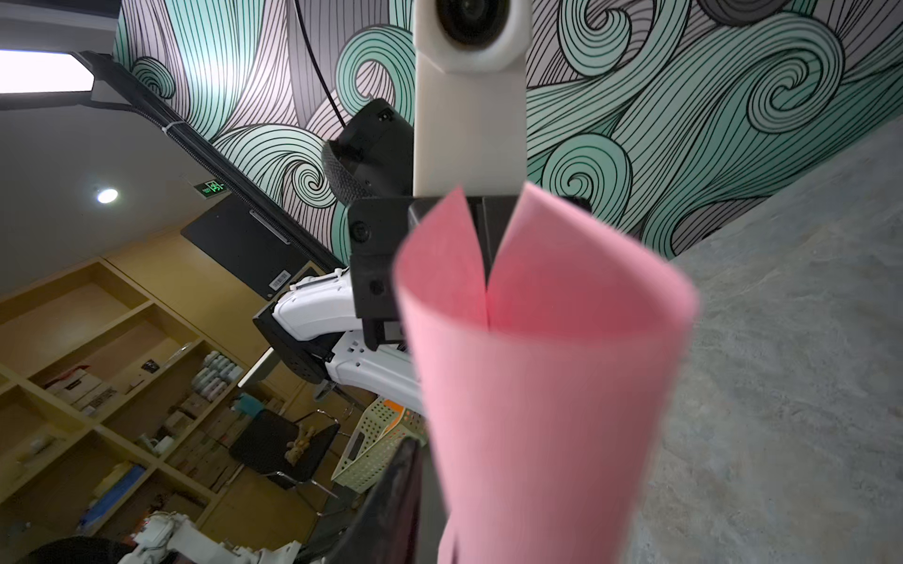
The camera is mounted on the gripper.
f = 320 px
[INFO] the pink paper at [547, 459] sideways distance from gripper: right: 1.5 centimetres
